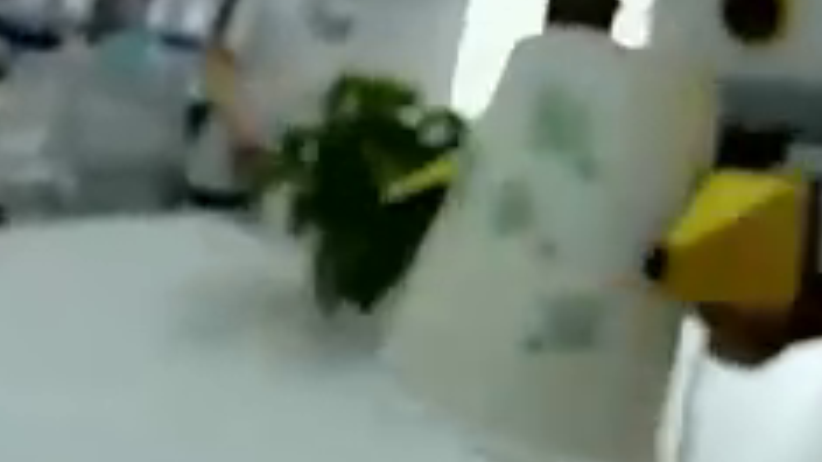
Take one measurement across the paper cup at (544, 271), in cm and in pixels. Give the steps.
True size ≈ 8.5 cm
Opposite edges: (510, 461), (588, 34)
Size in the image = √((588 − 510)² + (461 − 34)²) = 434 px
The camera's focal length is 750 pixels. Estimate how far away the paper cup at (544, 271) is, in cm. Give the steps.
Distance = focal length × true size ÷ size in the image = 750 × 8.5 ÷ 434 = 14.7 cm
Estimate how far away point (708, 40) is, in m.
0.232
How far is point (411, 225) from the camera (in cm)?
81.1
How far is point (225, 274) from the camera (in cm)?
106.7
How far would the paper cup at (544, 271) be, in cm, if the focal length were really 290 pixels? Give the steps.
Distance = focal length × true size ÷ size in the image = 290 × 8.5 ÷ 434 = 5.7 cm
